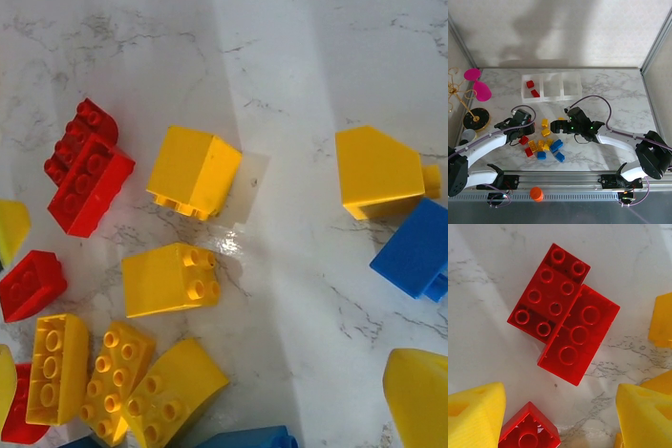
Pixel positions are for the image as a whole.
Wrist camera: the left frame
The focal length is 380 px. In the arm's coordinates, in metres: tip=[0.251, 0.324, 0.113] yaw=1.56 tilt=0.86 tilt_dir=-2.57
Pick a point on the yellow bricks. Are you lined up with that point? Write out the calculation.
Yellow bricks: pixel (169, 277)
Spot straight below the gripper: (316, 345)
Error right in the picture ≈ -0.061 m
Error up in the picture ≈ 0.032 m
Picture right, in the arm's axes = (cos(yaw), sin(yaw)) = (cos(1.56), sin(1.56)) = (0.011, 1.000)
Picture up, in the arm's axes = (-sin(yaw), cos(yaw)) = (-1.000, 0.011)
Move = error right × picture right + error up × picture up = -0.061 × (0.011, 1.000) + 0.032 × (-1.000, 0.011) = (-0.033, -0.061) m
Target = tip + move = (0.251, 0.324) + (-0.033, -0.061) = (0.218, 0.263) m
Length of the move = √((-0.033)² + (-0.061)²) = 0.069 m
Lined up (within 0.02 m)? 0.069 ≥ 0.02, so no
